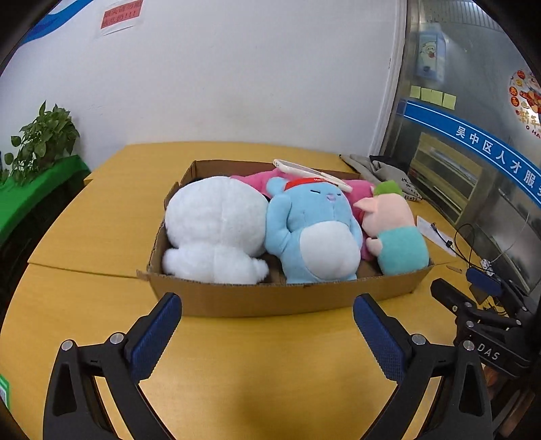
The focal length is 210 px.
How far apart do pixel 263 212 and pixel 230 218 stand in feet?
0.175

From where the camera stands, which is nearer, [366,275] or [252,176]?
[366,275]

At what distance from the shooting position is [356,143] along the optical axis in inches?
38.89

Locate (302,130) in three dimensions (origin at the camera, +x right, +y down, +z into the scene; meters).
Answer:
(0.163, -0.497, 0.911)

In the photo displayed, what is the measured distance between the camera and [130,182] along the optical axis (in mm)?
493

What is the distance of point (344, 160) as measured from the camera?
92.4cm

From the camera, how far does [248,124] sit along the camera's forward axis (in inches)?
33.72

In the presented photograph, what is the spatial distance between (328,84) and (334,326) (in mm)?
993

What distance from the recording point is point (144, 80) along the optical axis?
0.606 m

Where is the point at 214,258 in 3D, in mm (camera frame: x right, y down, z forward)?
(-64, 30, 241)

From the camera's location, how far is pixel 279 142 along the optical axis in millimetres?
937

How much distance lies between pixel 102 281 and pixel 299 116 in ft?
3.180

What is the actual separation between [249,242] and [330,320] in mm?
164

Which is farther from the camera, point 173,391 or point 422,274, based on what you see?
point 422,274

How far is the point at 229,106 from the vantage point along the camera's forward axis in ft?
2.581

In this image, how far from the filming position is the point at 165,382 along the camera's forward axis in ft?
0.562

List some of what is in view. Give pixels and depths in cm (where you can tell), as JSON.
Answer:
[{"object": "cardboard box", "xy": [280, 298], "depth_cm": 22.9}, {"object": "blue plush", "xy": [315, 229], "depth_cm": 27.1}, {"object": "potted plant", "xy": [43, 141]}, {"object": "pink plush", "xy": [264, 180]}, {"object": "white plush", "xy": [216, 229], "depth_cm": 24.2}, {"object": "white phone-like slab", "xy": [311, 173]}]
